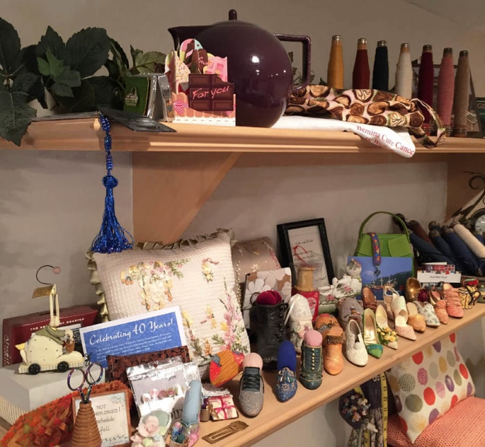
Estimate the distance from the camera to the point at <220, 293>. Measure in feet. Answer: 4.9 feet
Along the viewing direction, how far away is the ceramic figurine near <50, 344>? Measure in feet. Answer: 4.3 feet
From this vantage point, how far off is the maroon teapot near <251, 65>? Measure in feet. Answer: 4.3 feet
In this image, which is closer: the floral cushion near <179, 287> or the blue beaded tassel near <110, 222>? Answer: the blue beaded tassel
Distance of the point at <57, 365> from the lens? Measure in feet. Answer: 4.3 feet
